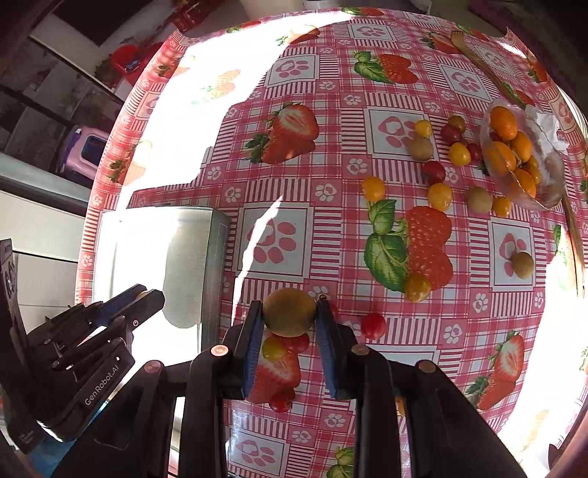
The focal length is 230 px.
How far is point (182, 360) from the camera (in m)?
0.21
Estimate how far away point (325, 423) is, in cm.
16.9
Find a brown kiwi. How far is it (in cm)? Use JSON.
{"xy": [289, 312], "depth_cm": 11.0}
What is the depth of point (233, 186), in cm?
23.0
